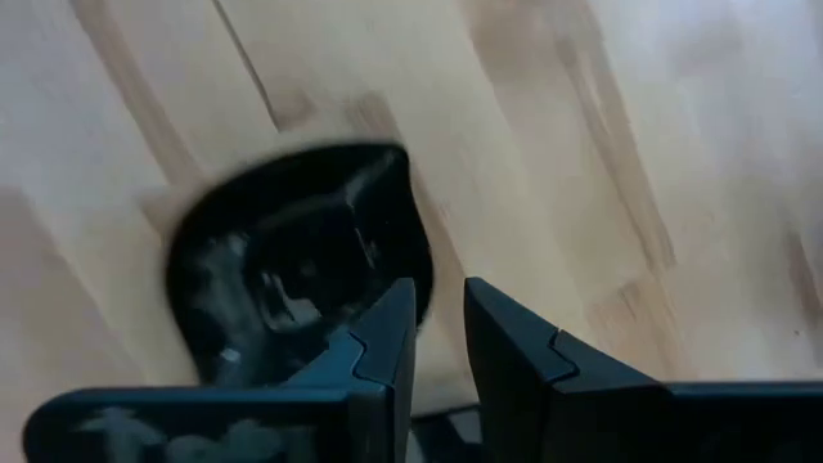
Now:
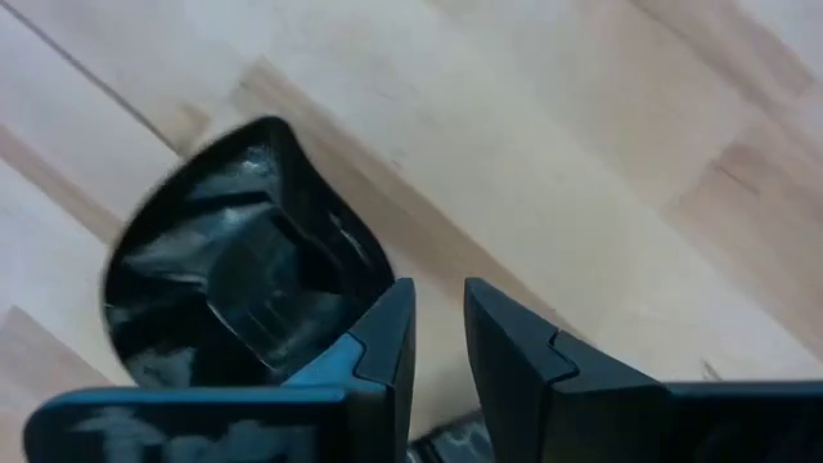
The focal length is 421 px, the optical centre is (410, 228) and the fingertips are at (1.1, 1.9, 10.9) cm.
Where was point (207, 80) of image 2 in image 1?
[327, 83]
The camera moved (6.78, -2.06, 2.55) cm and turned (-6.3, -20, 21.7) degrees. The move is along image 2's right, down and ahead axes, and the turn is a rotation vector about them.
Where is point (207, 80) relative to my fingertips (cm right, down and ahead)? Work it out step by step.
In image 1: (327, 83)
Lens distortion: small
Without the rotation = (327, 83) rotated by (6.3, 20, -21.7) degrees = (414, 49)
Disparity in x = 414 − 207 = 207 px
Pixels from centre = 414 − 410 = 4 px
Depth = (focal length × move right − pixels from centre × move ahead) / disparity = (421 × 6.78 − 4 × 2.55) / 207 = (2854.38 − 10.2) / 207 = 2844.18 / 207 = 13.7 cm
Right of the camera = (x − centre x) × depth / focal length = (207 − 410) × 13.7 / 421 = -6.6 cm
Down from the camera = (y − centre y) × depth / focal length = (80 − 228) × 13.7 / 421 = -4.8 cm
Offset = (right, down, depth) − fingertips = (-6.6, -4.8, 13.7) − (1.1, 1.9, 10.9) = (-7.7, -6.7, 2.8) cm
Would the fingertips close on that exact spot? no
